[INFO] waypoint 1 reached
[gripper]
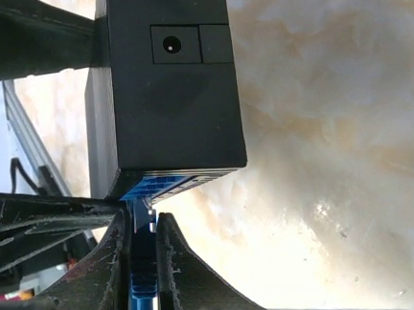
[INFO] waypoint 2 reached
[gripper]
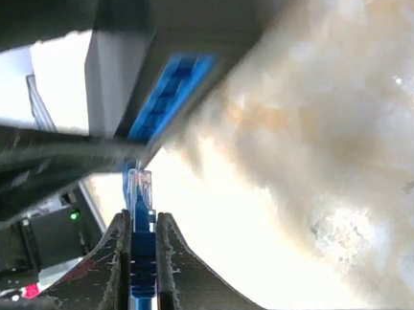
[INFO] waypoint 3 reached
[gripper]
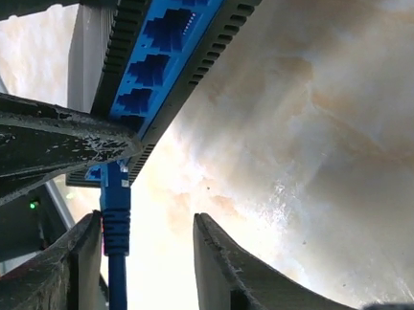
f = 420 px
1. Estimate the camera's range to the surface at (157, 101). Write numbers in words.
Eleven centimetres.
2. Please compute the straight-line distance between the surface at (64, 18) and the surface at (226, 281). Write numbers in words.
Twenty-six centimetres.
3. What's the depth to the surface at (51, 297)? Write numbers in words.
Seven centimetres.
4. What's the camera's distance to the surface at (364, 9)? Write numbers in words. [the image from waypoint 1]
Twelve centimetres.
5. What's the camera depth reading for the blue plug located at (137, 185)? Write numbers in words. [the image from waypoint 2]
Fourteen centimetres.
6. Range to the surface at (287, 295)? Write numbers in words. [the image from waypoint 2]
Sixteen centimetres.
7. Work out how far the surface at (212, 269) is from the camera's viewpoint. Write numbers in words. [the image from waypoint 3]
Ten centimetres.
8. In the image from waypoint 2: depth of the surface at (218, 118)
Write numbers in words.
Seventeen centimetres.
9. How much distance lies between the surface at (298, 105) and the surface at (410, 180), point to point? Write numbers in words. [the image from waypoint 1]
Four centimetres.
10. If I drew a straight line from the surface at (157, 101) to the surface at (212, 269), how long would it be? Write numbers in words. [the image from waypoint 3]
Five centimetres.
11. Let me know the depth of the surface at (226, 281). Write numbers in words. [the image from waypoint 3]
Nine centimetres.
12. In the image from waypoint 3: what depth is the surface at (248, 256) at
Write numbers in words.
Ten centimetres.
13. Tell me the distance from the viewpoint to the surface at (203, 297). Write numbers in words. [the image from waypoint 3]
Twelve centimetres.
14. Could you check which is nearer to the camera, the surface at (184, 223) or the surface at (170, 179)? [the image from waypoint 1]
The surface at (170, 179).
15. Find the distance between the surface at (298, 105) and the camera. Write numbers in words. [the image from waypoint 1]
Fifteen centimetres.
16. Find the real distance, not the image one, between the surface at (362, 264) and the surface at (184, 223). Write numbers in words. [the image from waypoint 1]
Twelve centimetres.
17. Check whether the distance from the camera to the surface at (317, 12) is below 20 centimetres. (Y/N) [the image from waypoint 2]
Y.
